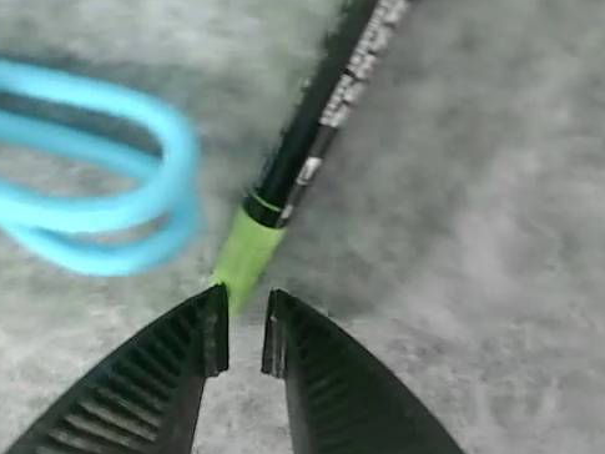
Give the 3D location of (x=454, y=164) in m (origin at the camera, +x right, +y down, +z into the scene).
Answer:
(0.030, -0.013, 0.113)

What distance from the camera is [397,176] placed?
0.377 feet

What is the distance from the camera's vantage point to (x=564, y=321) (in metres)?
0.130

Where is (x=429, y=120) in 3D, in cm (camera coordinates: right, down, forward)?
(2.5, -2.1, 10.9)

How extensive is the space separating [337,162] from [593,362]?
0.259ft

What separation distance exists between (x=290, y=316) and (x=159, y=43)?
6.0cm

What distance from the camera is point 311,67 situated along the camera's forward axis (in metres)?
0.105

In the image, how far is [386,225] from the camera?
0.393ft

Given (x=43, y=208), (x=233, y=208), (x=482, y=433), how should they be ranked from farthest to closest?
(x=482, y=433)
(x=233, y=208)
(x=43, y=208)

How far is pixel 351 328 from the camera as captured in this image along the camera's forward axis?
13.2cm

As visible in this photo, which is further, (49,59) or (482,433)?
(482,433)

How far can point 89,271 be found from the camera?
4.36 inches

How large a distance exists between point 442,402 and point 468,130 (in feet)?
0.230

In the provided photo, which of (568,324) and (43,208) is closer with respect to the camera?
(43,208)

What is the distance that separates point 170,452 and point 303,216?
0.173 feet

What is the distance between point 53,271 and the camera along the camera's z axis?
125 mm

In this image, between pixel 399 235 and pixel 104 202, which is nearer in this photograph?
pixel 104 202

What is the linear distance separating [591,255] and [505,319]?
2.3 centimetres

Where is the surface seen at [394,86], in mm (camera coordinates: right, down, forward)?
(17, -26, 106)

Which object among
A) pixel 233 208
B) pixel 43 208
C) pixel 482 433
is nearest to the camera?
pixel 43 208

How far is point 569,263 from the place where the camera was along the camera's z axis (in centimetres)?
12.3

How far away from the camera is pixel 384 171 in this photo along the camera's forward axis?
4.50 inches
